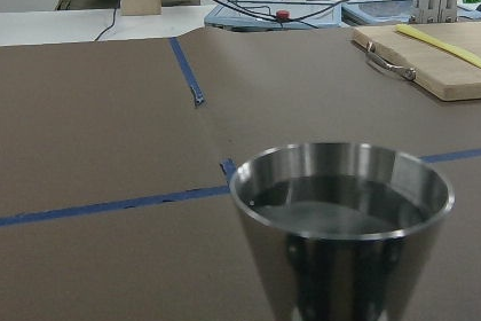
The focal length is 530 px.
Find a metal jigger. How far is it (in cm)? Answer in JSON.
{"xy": [340, 218], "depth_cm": 19.2}
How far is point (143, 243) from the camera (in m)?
0.308
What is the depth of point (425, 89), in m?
0.555
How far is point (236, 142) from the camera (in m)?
0.431
